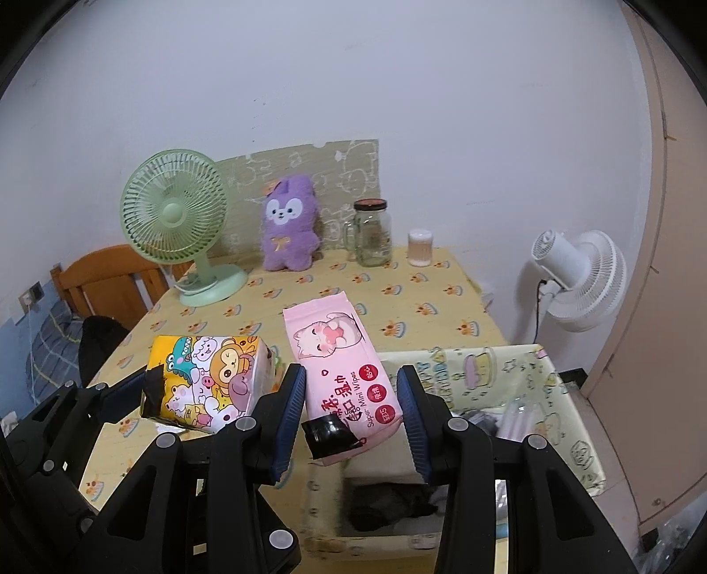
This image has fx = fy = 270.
[request] Which is further into the scene, the spot at pixel <242, 162> or the spot at pixel <242, 317>? Reply in plain English.
[reply] The spot at pixel <242, 162> is the more distant one.
[request] Please tell me the depth of the spot at pixel <390, 522> as seen from the camera. (Unit: mm) A rough figure will do. Reply in plain English.
[reply] Around 139 millimeters.
[request] Give the depth of the spot at pixel <345, 484> relative to the camera. (Unit: mm) A rough figure will do. Reply in plain English.
[reply] I'd estimate 171 millimeters.
[request] Between the spot at pixel <493, 383> and the spot at pixel <345, 484>, what's the distance? (Unit: mm) A rough figure will do. Reply in plain English.
[reply] 160 millimeters or so.
[request] i need the depth for the spot at pixel <204, 238>
(Unit: mm) A rough figure will do. Reply in plain English.
[reply] The spot at pixel <204, 238> sits about 448 millimeters away.
